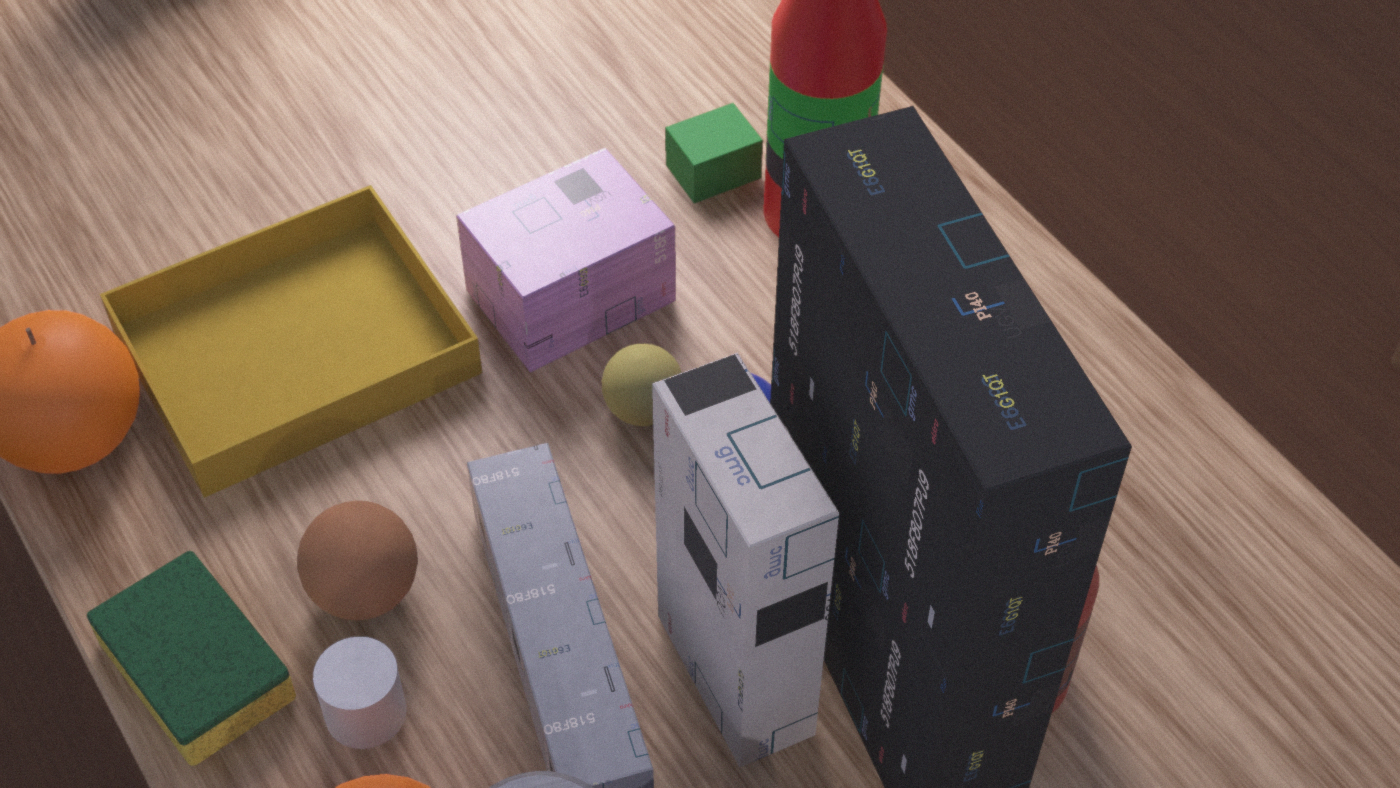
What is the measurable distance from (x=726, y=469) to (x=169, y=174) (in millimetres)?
505

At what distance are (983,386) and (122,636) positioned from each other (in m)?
0.446

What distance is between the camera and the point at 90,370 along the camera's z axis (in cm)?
93.9

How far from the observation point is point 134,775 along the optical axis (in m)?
1.907

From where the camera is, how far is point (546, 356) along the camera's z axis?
3.356 ft

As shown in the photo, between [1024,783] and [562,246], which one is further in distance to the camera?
[562,246]

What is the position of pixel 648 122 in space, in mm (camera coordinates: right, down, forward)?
(-31, -163, 1146)

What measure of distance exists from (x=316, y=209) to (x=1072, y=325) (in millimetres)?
422

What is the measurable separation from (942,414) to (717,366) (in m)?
0.153

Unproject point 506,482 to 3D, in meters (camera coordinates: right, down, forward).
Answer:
(-0.093, 0.043, 0.921)

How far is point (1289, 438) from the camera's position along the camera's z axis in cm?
217.6

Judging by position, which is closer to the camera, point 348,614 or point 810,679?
point 810,679

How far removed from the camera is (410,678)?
90.8 cm

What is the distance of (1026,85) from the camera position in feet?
8.339

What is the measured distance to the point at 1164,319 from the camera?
228.7cm

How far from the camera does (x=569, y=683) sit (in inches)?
33.57

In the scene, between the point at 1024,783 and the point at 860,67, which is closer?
the point at 1024,783
